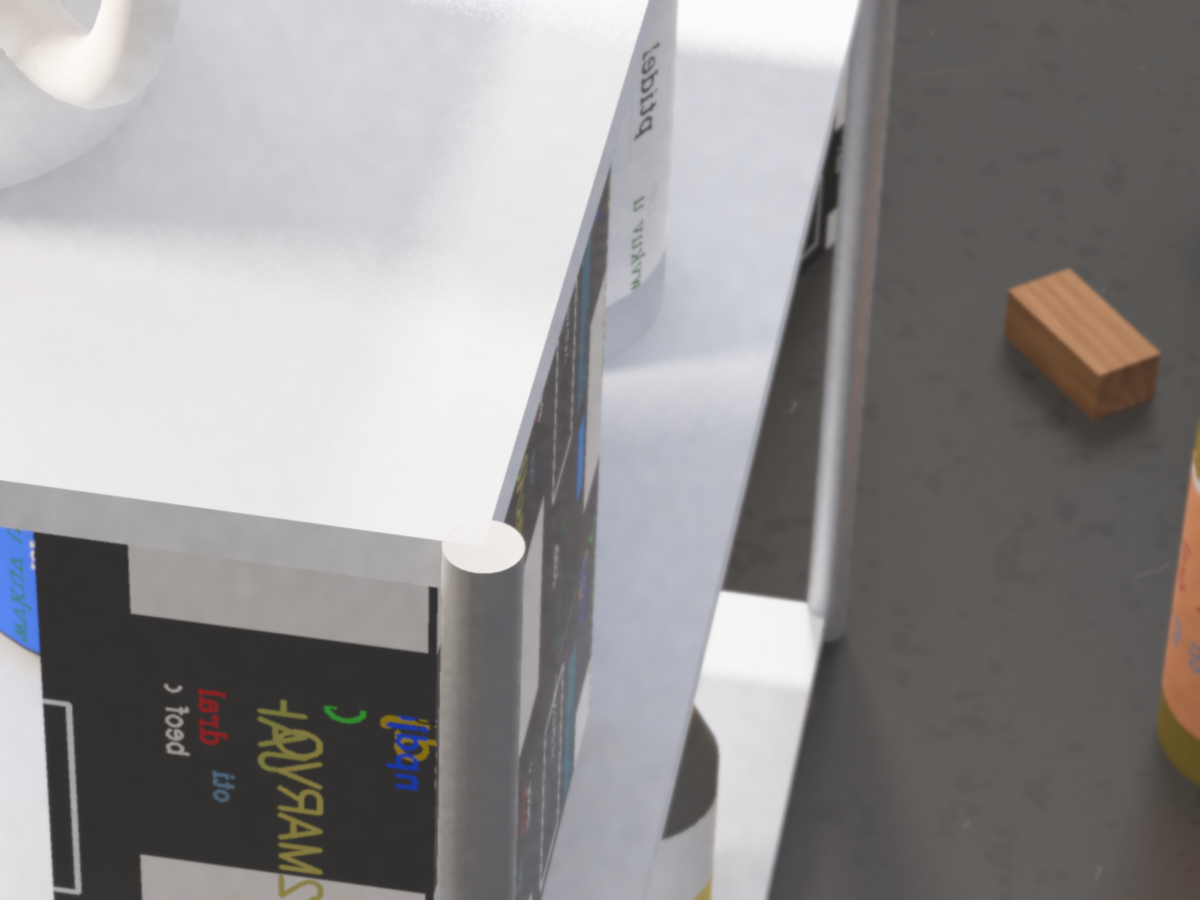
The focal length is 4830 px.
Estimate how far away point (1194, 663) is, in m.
1.223
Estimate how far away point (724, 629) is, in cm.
127.2
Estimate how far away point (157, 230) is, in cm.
65.5
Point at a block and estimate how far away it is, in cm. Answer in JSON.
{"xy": [1081, 344], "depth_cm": 135.9}
